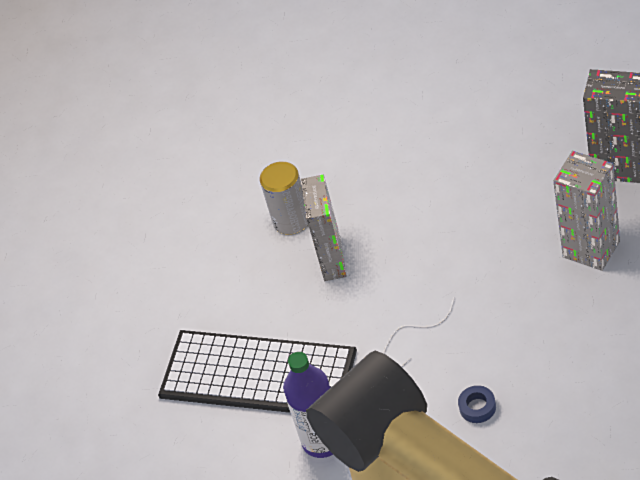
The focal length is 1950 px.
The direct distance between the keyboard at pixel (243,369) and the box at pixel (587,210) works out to 0.6 metres.
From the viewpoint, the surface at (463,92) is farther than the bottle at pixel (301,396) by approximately 0.5 metres.
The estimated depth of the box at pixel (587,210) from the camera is 3.0 metres.
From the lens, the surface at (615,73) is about 3.1 metres away.
